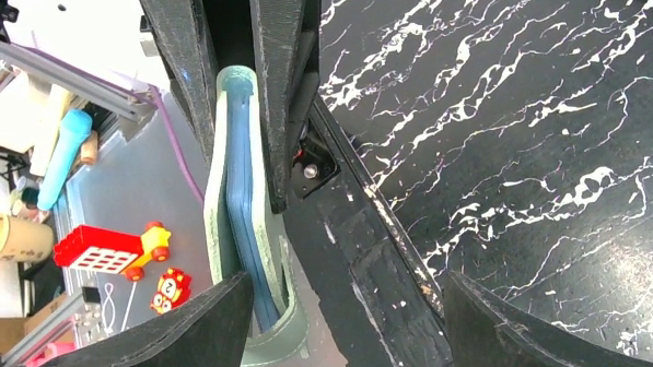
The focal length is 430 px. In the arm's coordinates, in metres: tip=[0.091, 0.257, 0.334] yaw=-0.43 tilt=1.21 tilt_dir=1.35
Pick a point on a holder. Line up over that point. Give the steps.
Holder: at (233, 194)
Going straight down, the gripper lands at: (504, 329)
Error right in the picture: about -0.013 m
Error up in the picture: about 0.019 m
Picture right, in the arm's axes = (cos(yaw), sin(yaw)) = (cos(-0.43), sin(-0.43)) = (0.909, -0.417)
Picture up, in the arm's axes = (-sin(yaw), cos(yaw)) = (0.417, 0.909)
Move = error right * picture right + error up * picture up = -0.013 * (0.909, -0.417) + 0.019 * (0.417, 0.909) = (-0.004, 0.023) m
Target = tip + move = (0.091, 0.257) + (-0.004, 0.023) = (0.087, 0.280) m
Length of the move = sqrt((-0.004)^2 + 0.023^2) = 0.023 m
Lined up already (within 0.02 m)? 0.023 >= 0.02, so no
